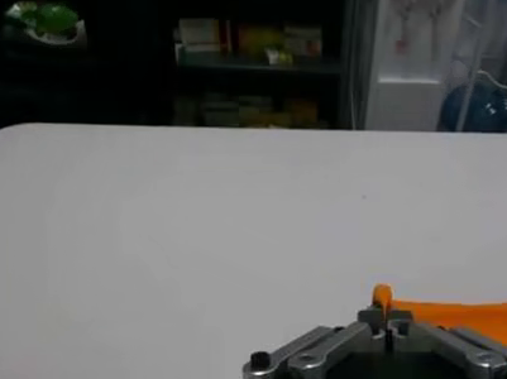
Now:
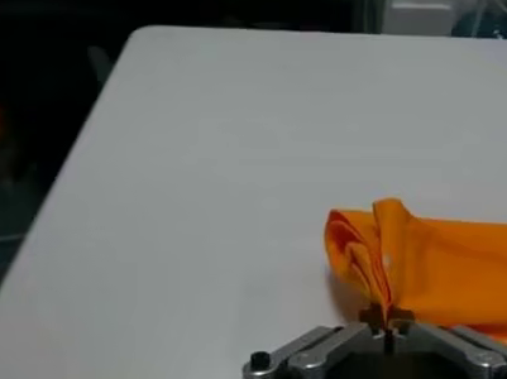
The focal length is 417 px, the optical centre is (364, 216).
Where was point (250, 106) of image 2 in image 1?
[112, 252]
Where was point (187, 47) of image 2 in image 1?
[61, 153]
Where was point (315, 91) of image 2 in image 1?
[221, 221]
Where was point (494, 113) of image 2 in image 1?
[483, 250]
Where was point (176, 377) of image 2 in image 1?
out of view
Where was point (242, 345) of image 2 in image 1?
out of view
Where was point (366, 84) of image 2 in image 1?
[299, 206]
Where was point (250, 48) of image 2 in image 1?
[151, 154]
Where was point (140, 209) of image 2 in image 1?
out of view
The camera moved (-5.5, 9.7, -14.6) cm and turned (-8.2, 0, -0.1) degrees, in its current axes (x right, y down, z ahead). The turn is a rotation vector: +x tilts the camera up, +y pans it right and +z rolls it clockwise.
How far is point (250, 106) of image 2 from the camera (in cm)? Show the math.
Same point in image 1: (112, 252)
Lens distortion: small
Without the rotation = (112, 252) rotated by (8.2, 0, 0.1) degrees = (112, 192)
Parallax in x = 112 − 250 = -138 px
Pixels from centre = 112 − 364 = -252 px
Depth = (focal length × move right − pixels from centre × move ahead) ÷ parallax = (417 × (-5.5) − (-252) × (-14.6)) ÷ (-138) = (-2293.5 − 3679.2) ÷ (-138) = -5972.7 ÷ (-138) = 43.3 cm
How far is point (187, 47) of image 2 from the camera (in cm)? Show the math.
Same point in image 1: (61, 153)
Lens distortion: small
Without the rotation = (61, 153) rotated by (8.2, 0, 0.1) degrees = (51, 90)
Parallax in x = 51 − 187 = -136 px
Pixels from centre = 51 − 364 = -313 px
Depth = (focal length × move right − pixels from centre × move ahead) ÷ parallax = (417 × (-5.5) − (-313) × (-14.6)) ÷ (-136) = (-2293.5 − 4569.8) ÷ (-136) = -6863.3 ÷ (-136) = 50.5 cm
